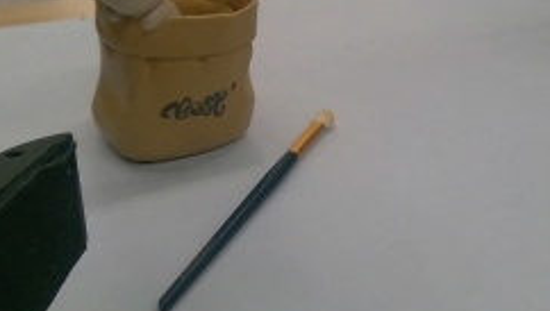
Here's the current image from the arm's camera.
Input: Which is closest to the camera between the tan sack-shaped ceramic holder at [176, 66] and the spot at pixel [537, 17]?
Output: the tan sack-shaped ceramic holder at [176, 66]
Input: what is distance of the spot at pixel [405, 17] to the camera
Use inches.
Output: around 17.2 inches
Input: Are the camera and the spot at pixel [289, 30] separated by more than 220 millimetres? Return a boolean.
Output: true
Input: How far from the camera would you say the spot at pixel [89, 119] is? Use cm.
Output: around 28.0 centimetres
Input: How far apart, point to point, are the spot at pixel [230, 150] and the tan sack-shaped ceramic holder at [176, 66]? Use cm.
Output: around 6.2 centimetres
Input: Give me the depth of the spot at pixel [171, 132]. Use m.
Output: around 0.238 metres
